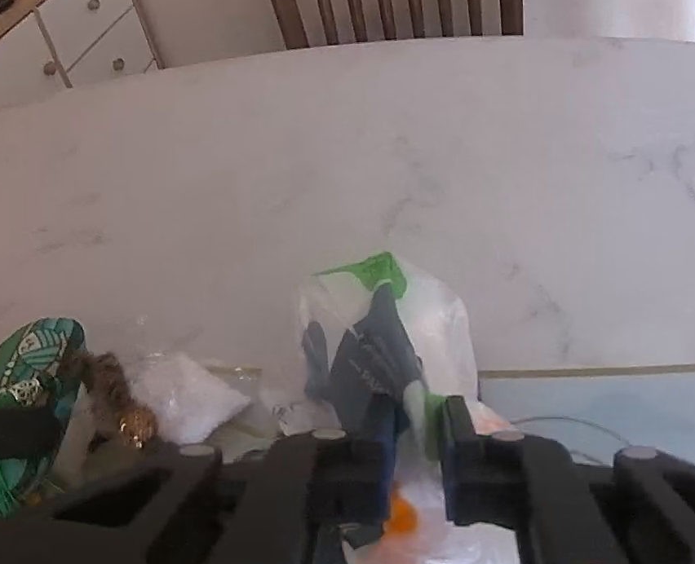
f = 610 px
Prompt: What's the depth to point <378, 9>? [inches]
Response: About 40 inches.

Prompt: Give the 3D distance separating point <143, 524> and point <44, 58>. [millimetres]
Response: They're about 1010 millimetres apart.

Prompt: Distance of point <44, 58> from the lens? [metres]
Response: Somewhere near 0.87 metres.

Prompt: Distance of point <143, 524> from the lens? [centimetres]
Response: Depth: 7 centimetres.

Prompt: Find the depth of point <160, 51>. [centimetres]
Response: Maybe 121 centimetres.

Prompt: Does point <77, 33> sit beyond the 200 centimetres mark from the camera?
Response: no

